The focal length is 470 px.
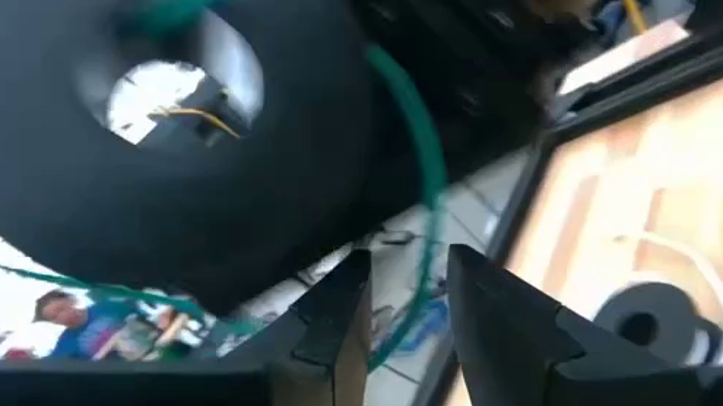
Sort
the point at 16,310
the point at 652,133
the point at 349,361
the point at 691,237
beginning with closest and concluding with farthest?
the point at 349,361
the point at 691,237
the point at 652,133
the point at 16,310

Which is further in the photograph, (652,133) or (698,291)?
(652,133)

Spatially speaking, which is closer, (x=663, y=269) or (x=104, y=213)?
(x=104, y=213)

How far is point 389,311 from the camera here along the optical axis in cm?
235.2

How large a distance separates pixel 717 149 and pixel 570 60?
0.344 meters

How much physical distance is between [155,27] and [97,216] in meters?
0.032

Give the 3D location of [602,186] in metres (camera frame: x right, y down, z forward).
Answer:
(0.228, -0.016, 0.440)

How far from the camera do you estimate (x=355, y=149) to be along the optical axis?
8.8cm

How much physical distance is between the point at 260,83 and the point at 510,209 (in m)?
0.472

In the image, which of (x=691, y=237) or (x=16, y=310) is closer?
(x=691, y=237)

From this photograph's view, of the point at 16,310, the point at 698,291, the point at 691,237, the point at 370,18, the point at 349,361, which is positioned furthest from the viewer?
the point at 16,310

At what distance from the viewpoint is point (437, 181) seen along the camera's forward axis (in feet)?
0.337

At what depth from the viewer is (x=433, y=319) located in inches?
78.53

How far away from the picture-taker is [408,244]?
2.738 metres

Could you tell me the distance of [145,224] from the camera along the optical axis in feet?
0.247

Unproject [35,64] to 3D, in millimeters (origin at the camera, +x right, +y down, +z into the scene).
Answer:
(-48, -21, 70)

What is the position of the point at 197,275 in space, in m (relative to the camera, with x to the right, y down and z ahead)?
(-0.028, 0.012, 0.081)

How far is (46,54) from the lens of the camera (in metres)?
0.070

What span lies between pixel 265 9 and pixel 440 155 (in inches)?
1.86

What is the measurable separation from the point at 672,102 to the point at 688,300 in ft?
0.869

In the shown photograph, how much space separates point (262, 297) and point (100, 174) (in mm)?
40

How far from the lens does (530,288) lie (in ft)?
0.264

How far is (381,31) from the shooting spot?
0.322 feet
